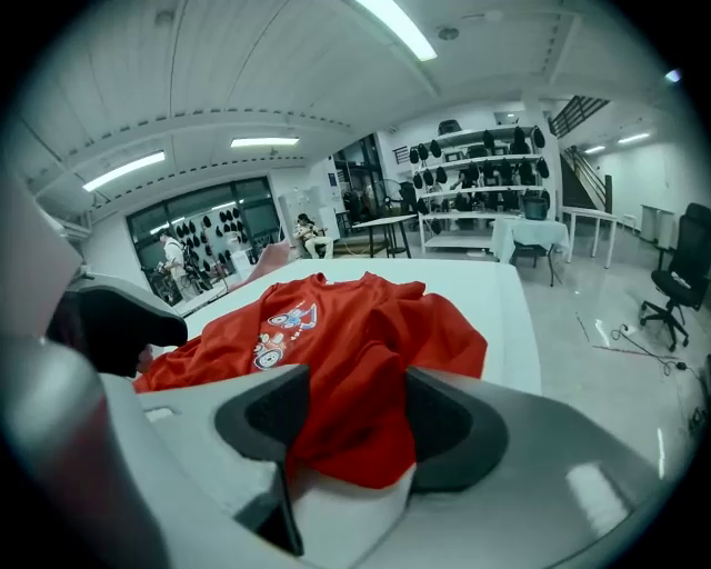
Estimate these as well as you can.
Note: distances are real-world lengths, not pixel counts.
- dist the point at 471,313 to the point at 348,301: 184 millimeters.
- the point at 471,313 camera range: 205 millimeters.
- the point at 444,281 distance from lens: 298 millimeters.
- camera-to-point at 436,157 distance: 1996 millimeters.
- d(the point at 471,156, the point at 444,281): 2844 millimeters.
